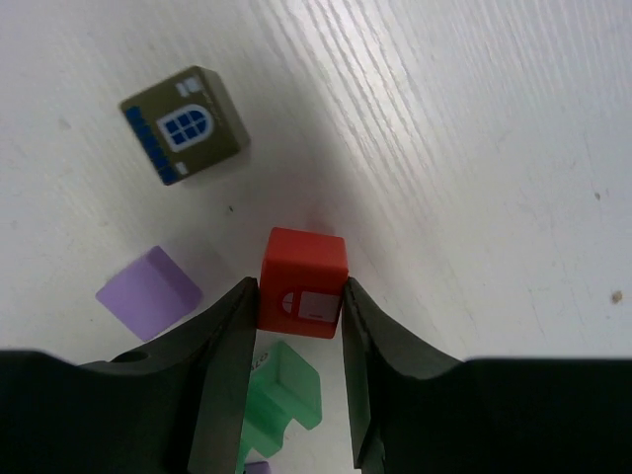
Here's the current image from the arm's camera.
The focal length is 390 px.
(1) Checking: how far is the point at (156, 456) from my camera right now in millimetres?
Solution: About 61 millimeters from the camera.
(2) How far off is the point at (54, 240) from whoever took this picture in millimetres?
Solution: Close to 164 millimeters.
(3) Looking at this photo, what's the depth of the point at (320, 195) in millimetres?
Solution: I'd say 161 millimeters.
(4) Depth to the point at (166, 351), please. Report lengths in millimetres.
Solution: That's 77 millimeters.
(5) Along the viewing direction, how far away is the point at (587, 165) in millimetres?
Solution: Approximately 161 millimeters.
(6) How far off is the point at (311, 325) from whoever took this picture in millimetres?
Solution: It's roughly 143 millimeters from the lens.
(7) Estimate depth: the point at (197, 306). Report lengths in millimetres.
Solution: Its depth is about 178 millimeters.
